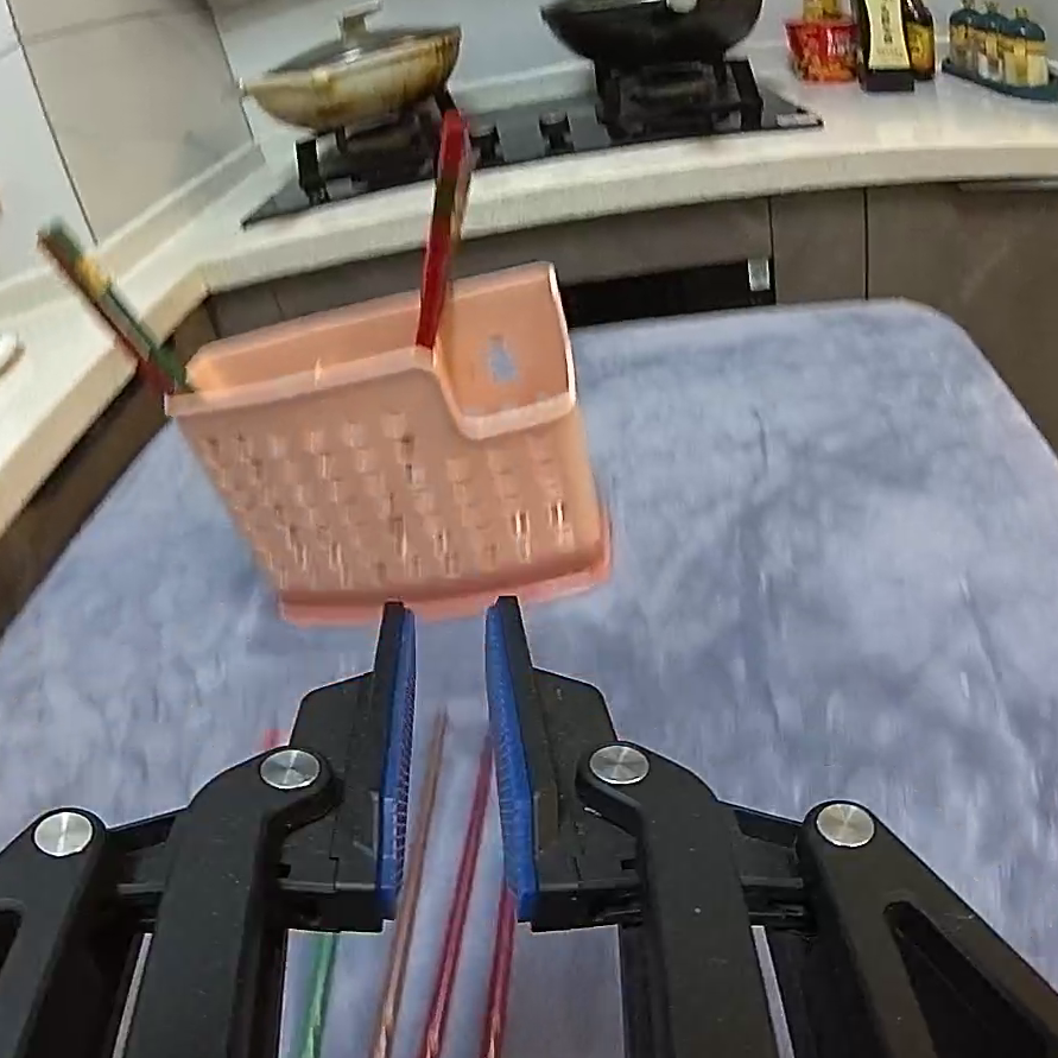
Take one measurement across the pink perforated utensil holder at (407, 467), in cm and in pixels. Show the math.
Actual span ≈ 15.8 cm
Edge pixels: (352, 308), (423, 613)
Span in the image = √((423 − 352)² + (613 − 308)²) = 313 px
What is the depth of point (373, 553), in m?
0.360
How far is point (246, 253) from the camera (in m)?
0.836
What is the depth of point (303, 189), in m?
1.002
